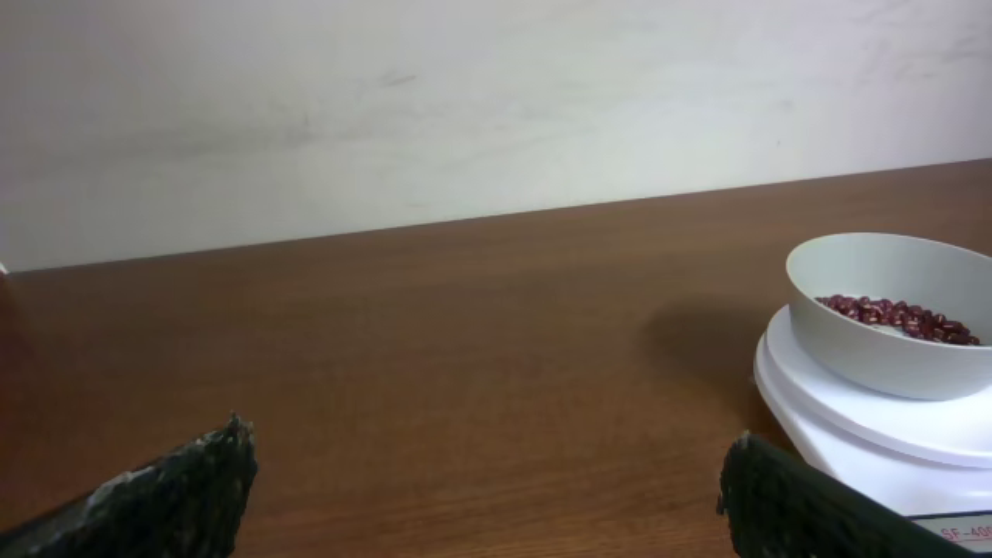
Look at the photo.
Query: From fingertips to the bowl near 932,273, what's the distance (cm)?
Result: About 35.0cm.
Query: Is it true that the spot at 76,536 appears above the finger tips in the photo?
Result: No.
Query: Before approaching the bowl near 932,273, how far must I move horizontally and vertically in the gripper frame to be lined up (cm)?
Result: 27.2cm to the right, 6.1cm down.
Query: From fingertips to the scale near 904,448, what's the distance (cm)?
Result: About 26.2cm.
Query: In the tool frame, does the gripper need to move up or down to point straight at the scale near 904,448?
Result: Down.
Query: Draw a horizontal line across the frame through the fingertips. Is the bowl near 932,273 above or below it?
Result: Above.
